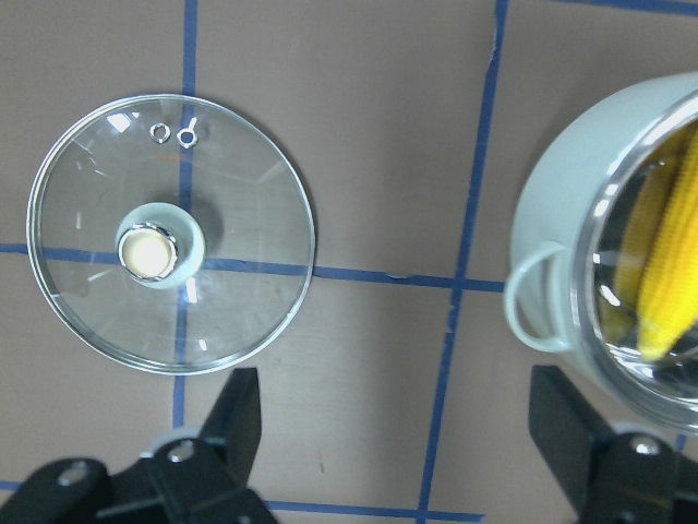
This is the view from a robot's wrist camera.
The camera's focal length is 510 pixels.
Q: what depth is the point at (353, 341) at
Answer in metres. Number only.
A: 0.457
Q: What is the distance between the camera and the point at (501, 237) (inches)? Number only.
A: 17.3
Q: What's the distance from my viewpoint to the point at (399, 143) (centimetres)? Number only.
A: 41.9
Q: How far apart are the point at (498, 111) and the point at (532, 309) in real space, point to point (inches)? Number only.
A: 6.4
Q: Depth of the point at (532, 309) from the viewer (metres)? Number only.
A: 0.376
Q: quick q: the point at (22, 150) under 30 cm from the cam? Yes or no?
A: no
